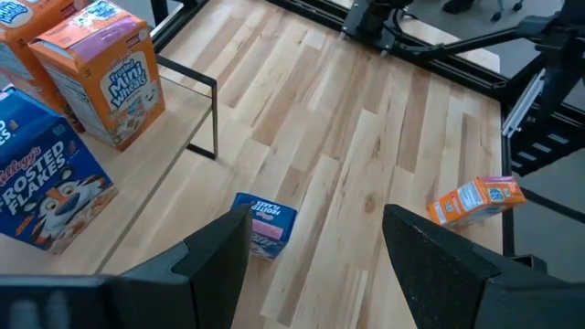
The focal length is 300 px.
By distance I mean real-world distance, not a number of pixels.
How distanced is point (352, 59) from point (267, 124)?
281 millimetres

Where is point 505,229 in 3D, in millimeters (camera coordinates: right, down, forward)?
(389, 116, 542)

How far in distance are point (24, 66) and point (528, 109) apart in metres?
0.864

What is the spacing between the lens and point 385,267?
18.20 inches

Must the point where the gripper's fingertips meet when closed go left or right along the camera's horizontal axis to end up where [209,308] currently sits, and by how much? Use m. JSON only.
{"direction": "left", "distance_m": 0.030}

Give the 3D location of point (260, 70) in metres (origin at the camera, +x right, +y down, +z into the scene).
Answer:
(-0.070, -0.195, 0.600)

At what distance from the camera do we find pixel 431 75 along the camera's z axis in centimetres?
70.9

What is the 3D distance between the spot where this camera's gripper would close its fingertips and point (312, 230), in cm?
36.6

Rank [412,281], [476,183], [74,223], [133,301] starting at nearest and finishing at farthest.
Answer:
[133,301]
[412,281]
[74,223]
[476,183]

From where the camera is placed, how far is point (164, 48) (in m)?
0.575

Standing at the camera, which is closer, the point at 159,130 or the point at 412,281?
the point at 412,281

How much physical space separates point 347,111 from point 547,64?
0.331 m

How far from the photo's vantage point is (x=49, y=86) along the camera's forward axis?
0.809 ft

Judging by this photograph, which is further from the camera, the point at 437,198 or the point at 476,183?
the point at 437,198

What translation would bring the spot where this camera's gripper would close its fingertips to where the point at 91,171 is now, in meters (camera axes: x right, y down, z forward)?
(-0.172, -0.016, 0.125)

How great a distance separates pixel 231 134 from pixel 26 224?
1.107ft

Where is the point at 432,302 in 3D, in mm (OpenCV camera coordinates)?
(35, 35, 75)

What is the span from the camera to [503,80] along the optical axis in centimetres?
71.3

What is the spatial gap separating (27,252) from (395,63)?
723 mm

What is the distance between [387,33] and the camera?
27.43 inches

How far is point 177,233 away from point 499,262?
1.387 feet

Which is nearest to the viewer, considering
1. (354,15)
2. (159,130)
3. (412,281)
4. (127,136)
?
(412,281)

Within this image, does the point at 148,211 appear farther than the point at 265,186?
No

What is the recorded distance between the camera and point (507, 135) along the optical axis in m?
0.662

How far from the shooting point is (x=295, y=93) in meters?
0.591

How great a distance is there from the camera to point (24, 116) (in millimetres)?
176

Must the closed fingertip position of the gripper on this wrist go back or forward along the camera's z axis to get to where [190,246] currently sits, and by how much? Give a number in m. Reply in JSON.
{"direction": "back", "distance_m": 0.038}
